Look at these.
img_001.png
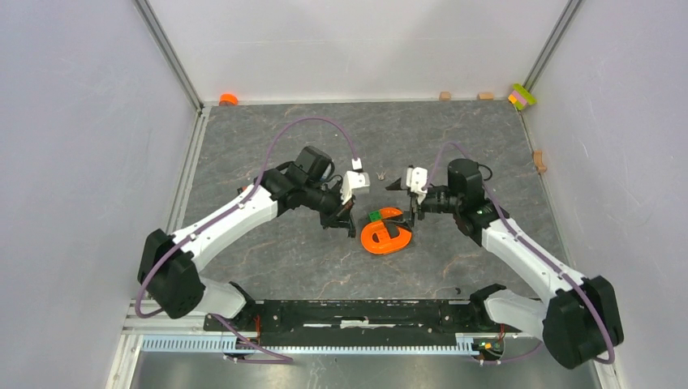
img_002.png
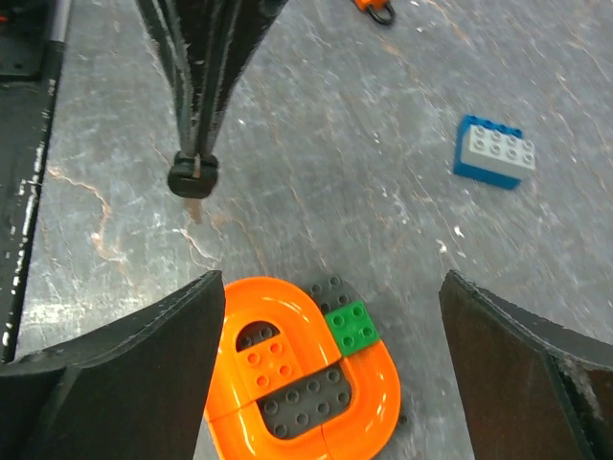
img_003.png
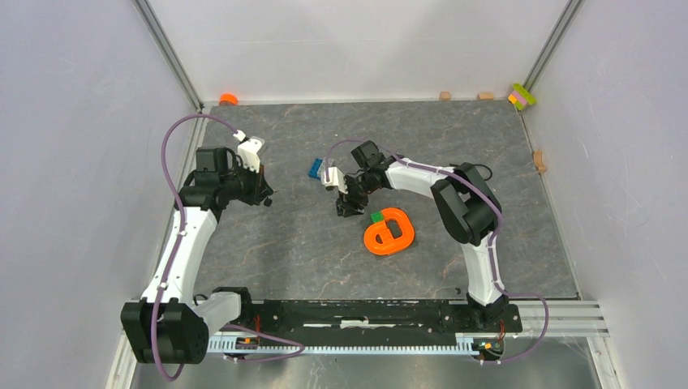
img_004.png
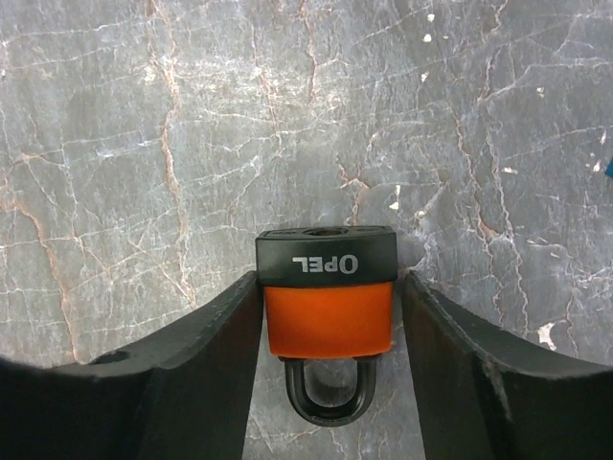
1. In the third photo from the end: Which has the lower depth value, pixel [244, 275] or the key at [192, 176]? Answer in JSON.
{"result": "key at [192, 176]"}
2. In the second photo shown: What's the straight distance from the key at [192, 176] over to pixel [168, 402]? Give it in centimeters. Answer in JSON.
{"result_cm": 12.5}
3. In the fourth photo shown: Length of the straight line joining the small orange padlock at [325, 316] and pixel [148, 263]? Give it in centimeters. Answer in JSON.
{"result_cm": 7.1}
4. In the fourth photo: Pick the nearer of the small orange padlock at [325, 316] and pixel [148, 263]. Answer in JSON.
{"result": "small orange padlock at [325, 316]"}
